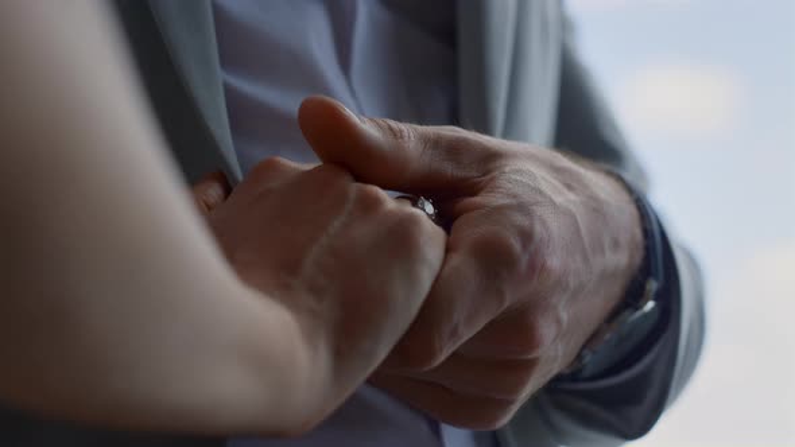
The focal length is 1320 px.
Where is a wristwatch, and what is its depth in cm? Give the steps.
Position in the image: (631, 306)
Edge pixels: (601, 373), (658, 220)
Size in pixels = √((658 - 601)² + (373 - 220)²) = 163 px
True size ≈ 5.8 cm
Depth = focal length × true size / size in pixels = 1320 × 5.8 / 163 = 47.0 cm
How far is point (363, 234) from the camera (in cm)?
31.4
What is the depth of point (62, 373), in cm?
23.9
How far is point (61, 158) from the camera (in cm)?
23.7
